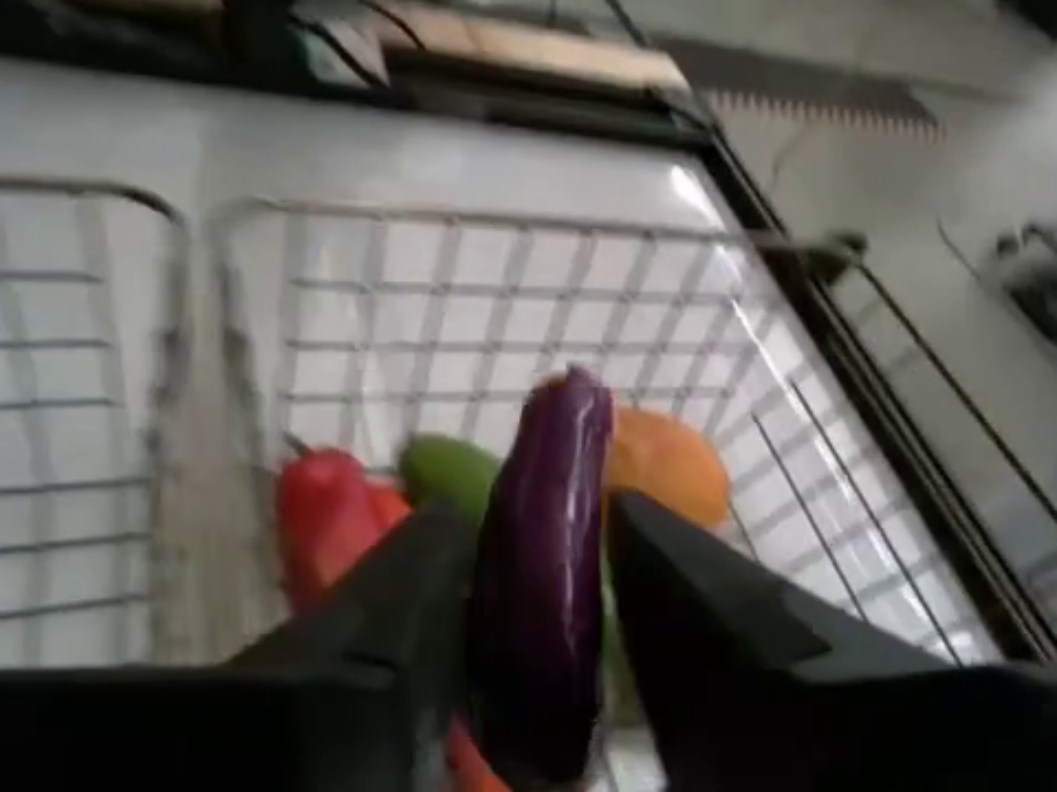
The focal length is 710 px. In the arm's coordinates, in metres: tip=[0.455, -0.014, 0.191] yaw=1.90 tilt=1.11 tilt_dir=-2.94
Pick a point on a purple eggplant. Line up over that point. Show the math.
Purple eggplant: pixel (549, 526)
Going straight down, the gripper lands at: (539, 520)
Offset right in the image ≈ -0.005 m
Offset up in the image ≈ -0.012 m
Image right, in the arm's axes = (cos(yaw), sin(yaw)) = (cos(1.90), sin(1.90)) = (-0.323, 0.946)
Image up, in the arm's axes = (-sin(yaw), cos(yaw)) = (-0.946, -0.323)
Move = offset right × image right + offset up × image up = -0.005 × (-0.323, 0.946) + (-0.012) × (-0.946, -0.323) = (0.013, -0.001) m
Target = tip + move = (0.455, -0.014) + (0.013, -0.001) = (0.468, -0.015) m
Length of the move = √(0.013² + (-0.001)²) = 0.013 m
Already lined up (within 0.02 m)? 0.013 < 0.02, so yes
